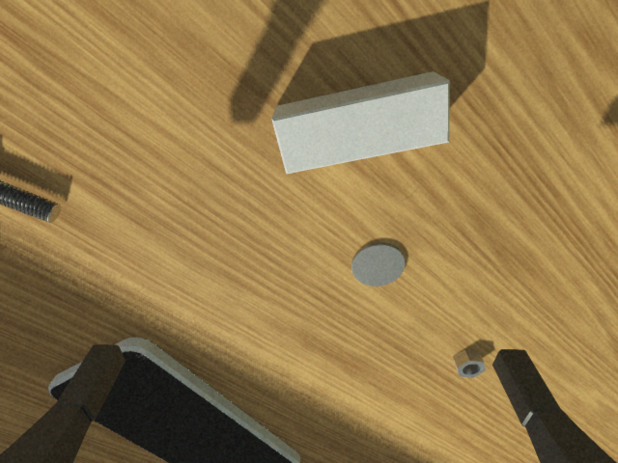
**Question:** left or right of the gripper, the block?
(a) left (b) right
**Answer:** (b)

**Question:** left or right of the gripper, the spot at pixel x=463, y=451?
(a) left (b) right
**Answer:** (b)

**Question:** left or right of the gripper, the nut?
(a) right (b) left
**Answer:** (a)

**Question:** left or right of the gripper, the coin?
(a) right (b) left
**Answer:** (a)

